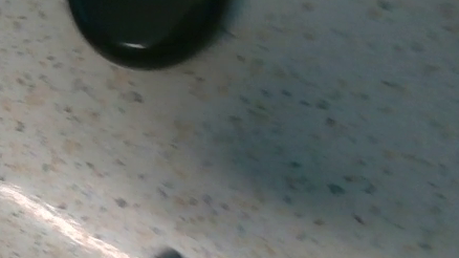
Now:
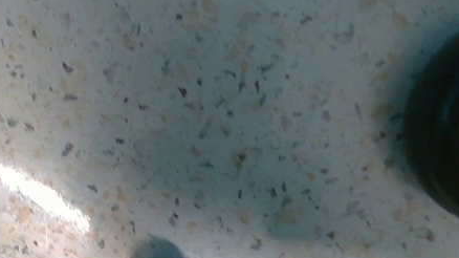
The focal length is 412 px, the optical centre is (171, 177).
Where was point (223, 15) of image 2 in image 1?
out of view
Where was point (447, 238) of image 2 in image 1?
[151, 97]
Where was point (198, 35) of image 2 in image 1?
out of view
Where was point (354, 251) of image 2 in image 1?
[87, 120]
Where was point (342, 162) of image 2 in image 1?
[60, 48]
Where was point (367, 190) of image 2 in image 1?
[83, 67]
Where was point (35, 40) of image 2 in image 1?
out of view
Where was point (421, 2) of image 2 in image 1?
out of view
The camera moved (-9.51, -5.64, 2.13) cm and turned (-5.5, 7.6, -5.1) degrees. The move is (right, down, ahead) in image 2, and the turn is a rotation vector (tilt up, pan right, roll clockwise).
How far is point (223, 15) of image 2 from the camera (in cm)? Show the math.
Match in image 1: out of view, so can't triangulate
Depth ≈ 10.0 cm
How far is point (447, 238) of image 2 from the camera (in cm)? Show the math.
Match in image 1: (151, 97)
Lens distortion: small
Without the rotation = (151, 97) rotated by (5.5, -7.6, 5.1) degrees = (104, 50)
Parallax in x = 104 - 447 = -343 px
Pixels from centre = 104 - 171 = -67 px
Depth = (focal length · move right - pixels from centre · move ahead) / parallax = (412 · (-9.51) - (-67) · 2.13) / (-343) = (-3918.12 - (-142.71)) / (-343) = -3775.41 / (-343) = 11.0 cm
